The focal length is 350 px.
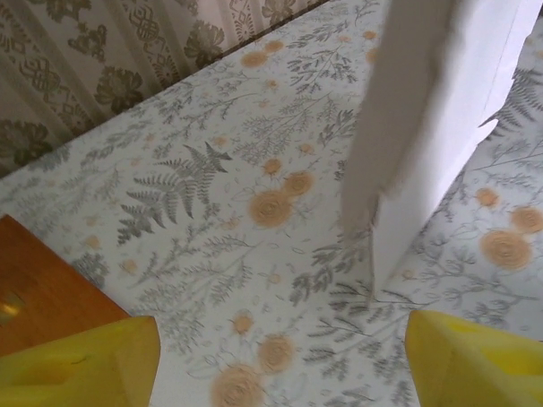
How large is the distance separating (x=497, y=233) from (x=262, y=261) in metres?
0.218

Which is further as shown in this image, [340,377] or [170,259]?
[170,259]

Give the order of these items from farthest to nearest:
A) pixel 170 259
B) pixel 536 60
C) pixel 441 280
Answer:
pixel 536 60, pixel 170 259, pixel 441 280

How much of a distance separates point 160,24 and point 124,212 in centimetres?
26.0

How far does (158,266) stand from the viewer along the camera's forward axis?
0.346 meters

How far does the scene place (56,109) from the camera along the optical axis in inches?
17.78

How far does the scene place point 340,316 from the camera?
294 millimetres

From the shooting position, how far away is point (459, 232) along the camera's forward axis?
320 millimetres

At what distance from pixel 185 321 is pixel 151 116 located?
29.3 cm

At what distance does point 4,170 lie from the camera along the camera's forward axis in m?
0.462

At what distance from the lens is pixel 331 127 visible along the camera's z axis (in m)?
0.419

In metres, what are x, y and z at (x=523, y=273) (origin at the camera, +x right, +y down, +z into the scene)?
(0.214, 0.060, 0.291)

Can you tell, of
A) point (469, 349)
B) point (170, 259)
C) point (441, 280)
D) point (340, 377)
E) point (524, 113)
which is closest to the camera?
point (469, 349)

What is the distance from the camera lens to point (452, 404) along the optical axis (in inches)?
2.77

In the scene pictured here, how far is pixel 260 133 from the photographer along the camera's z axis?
0.430m

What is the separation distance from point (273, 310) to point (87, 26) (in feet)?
1.291

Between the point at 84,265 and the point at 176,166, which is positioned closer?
the point at 84,265

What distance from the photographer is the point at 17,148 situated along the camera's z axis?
454 millimetres

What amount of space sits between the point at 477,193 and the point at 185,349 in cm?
31.1

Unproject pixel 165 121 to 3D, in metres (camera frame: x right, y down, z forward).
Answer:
(-0.142, -0.110, 0.468)

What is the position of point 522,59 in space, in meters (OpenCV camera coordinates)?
(0.321, -0.184, 0.438)

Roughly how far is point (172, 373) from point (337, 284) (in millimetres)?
158

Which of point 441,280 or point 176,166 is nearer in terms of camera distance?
point 441,280
